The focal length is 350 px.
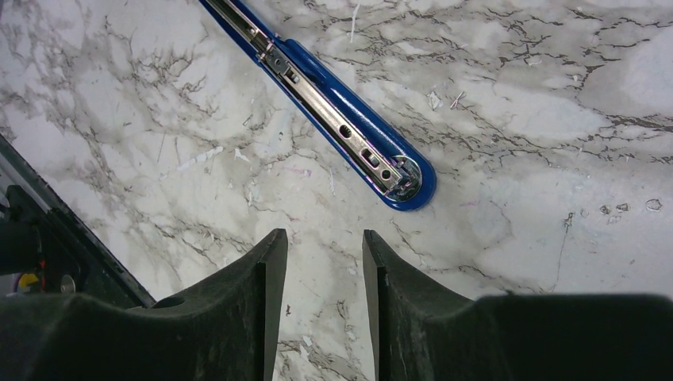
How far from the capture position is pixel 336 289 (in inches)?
9.61

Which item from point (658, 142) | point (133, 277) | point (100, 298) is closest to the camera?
point (658, 142)

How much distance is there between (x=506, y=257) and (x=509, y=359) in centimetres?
18.3

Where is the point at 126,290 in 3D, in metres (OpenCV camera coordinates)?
(-0.224, 0.104, 0.361)

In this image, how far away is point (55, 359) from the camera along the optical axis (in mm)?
32

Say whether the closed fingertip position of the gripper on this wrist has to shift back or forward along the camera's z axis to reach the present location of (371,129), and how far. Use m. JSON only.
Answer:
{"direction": "forward", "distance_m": 0.071}

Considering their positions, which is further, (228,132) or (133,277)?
(133,277)

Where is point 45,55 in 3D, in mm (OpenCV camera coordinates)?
(-364, -170, 423)

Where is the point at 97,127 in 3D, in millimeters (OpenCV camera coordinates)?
(-266, -72, 375)

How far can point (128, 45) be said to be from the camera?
0.346 m

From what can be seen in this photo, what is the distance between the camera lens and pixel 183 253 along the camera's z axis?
31.7cm

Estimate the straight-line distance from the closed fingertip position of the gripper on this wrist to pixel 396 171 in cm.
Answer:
6.6

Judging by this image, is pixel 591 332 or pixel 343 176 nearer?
pixel 591 332

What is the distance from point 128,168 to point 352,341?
11.10 inches

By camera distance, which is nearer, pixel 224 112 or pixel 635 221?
pixel 635 221

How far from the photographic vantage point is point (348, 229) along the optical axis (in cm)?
23.9

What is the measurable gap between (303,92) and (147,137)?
20.1 centimetres

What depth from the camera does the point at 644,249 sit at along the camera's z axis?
166 mm

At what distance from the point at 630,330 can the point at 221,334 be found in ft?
0.201

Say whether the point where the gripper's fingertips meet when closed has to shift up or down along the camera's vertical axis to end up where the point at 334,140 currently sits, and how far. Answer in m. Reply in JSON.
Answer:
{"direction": "up", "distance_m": 0.052}

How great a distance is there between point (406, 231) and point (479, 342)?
187 millimetres

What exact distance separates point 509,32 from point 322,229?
0.168m

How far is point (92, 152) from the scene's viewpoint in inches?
15.00

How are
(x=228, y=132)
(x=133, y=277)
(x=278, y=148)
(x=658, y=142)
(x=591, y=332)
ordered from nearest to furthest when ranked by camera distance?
(x=591, y=332) → (x=658, y=142) → (x=278, y=148) → (x=228, y=132) → (x=133, y=277)

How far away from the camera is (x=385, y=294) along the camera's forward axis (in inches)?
3.26

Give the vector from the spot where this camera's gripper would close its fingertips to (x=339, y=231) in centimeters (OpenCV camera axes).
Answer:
(0.6, 0.8, 9.3)

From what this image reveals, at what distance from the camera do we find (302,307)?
258mm
